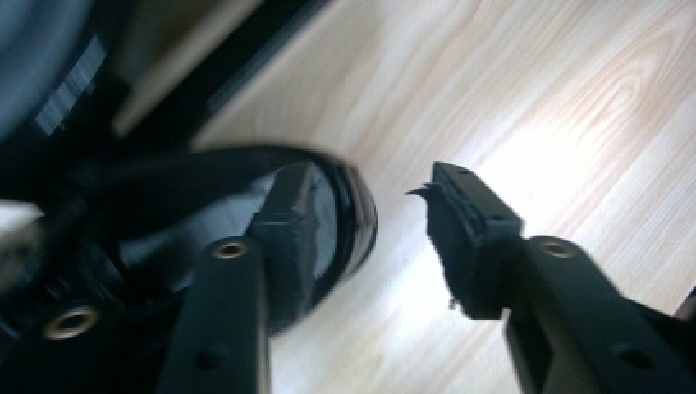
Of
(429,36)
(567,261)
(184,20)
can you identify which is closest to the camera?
(567,261)

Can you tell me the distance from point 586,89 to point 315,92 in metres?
0.177

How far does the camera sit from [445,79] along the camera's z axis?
22.6cm

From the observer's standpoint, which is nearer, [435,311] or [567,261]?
[567,261]

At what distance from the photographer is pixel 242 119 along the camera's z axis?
0.709ft

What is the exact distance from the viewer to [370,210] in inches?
8.52

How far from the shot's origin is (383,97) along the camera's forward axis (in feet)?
0.731

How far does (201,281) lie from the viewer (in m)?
0.066

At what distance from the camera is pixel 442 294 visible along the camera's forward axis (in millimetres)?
217

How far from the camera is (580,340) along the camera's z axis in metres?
0.052

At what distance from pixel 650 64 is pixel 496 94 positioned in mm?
110

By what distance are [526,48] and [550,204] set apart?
0.103 m

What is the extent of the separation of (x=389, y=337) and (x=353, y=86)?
0.509 ft

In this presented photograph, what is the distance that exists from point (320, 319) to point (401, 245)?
65 millimetres

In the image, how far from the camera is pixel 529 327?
0.235 feet

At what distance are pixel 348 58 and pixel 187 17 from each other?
0.320ft

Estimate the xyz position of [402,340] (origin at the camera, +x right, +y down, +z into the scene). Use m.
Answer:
(0.033, 0.086, 0.214)

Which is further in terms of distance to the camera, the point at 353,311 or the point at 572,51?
the point at 572,51

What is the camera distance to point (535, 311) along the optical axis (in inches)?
2.63

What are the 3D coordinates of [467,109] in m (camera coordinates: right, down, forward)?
(0.075, -0.056, 0.226)

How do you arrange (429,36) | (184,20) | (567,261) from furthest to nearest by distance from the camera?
(429,36)
(184,20)
(567,261)

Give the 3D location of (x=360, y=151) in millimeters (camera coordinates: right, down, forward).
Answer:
(7, -28, 220)
